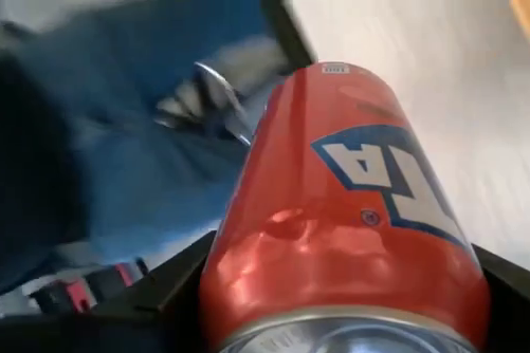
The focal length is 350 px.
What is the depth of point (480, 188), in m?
0.267
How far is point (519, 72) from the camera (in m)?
0.229
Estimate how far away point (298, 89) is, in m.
0.109
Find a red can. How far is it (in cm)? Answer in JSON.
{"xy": [344, 290], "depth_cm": 5.8}
